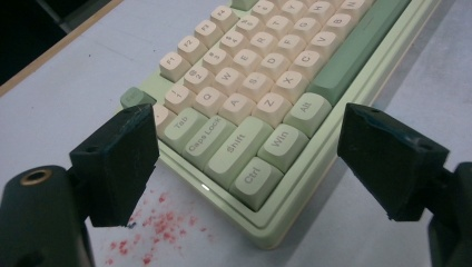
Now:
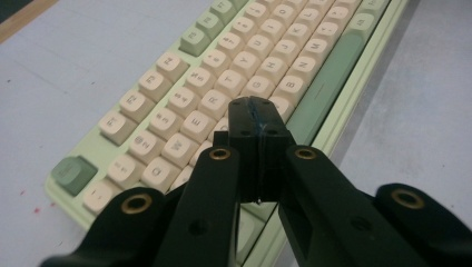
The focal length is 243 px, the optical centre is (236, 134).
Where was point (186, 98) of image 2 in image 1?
[236, 39]
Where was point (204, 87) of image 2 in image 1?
[253, 30]
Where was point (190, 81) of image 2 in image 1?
[241, 26]
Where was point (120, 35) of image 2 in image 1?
[178, 13]
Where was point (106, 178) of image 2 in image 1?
[163, 103]
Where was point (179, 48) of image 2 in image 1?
[231, 6]
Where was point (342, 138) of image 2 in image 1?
[394, 76]
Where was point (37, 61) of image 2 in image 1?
[111, 40]
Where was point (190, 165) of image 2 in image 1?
[238, 92]
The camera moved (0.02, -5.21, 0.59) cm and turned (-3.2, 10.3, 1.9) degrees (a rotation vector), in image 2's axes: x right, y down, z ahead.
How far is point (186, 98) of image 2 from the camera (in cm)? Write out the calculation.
Same point in image 1: (236, 39)
Lens distortion: small
With the camera's turn undone = (236, 39) rotated by (3.2, -10.3, -1.9) degrees = (188, 22)
Shift in y = 22 - 98 = -76 px
Pixels from centre = 22 - 134 = -112 px
Depth = (focal length × move down - pixels from centre × move ahead) / shift = (243 × (-5.21) - (-112) × 0.59) / (-76) = (-1266.03 - (-66.08)) / (-76) = -1199.95 / (-76) = 15.8 cm
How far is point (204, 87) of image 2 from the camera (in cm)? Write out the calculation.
Same point in image 1: (253, 30)
Lens distortion: small
With the camera's turn undone = (253, 30) rotated by (3.2, -10.3, -1.9) degrees = (205, 13)
Shift in y = 13 - 87 = -74 px
Pixels from centre = 13 - 134 = -121 px
Depth = (focal length × move down - pixels from centre × move ahead) / shift = (243 × (-5.21) - (-121) × 0.59) / (-74) = (-1266.03 - (-71.39)) / (-74) = -1194.64 / (-74) = 16.1 cm
